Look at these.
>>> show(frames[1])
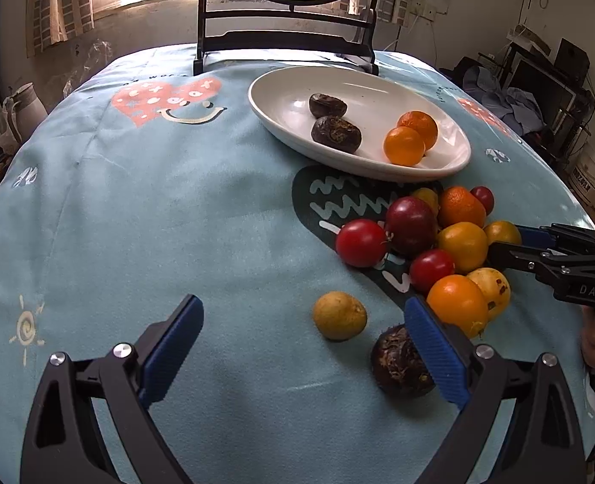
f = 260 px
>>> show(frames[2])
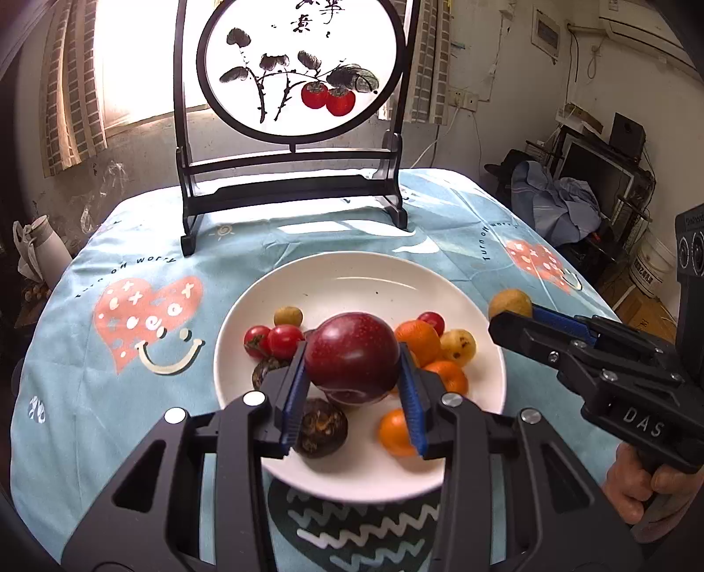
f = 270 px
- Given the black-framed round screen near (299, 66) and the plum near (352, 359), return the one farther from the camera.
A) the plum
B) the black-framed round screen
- B
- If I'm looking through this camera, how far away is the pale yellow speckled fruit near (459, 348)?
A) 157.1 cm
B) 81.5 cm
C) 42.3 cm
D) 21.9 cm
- D
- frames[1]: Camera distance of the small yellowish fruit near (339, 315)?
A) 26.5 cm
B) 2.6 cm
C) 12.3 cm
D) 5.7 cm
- C
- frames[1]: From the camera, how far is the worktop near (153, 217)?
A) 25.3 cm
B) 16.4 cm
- B
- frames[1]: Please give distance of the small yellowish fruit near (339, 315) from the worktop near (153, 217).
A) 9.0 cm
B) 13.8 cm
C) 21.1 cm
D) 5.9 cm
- B
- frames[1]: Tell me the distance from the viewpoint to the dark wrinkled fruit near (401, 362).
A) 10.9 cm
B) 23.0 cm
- A
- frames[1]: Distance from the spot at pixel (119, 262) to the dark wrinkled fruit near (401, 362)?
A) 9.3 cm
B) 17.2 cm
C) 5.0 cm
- B
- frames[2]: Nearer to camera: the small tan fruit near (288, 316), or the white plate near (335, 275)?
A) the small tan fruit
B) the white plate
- A
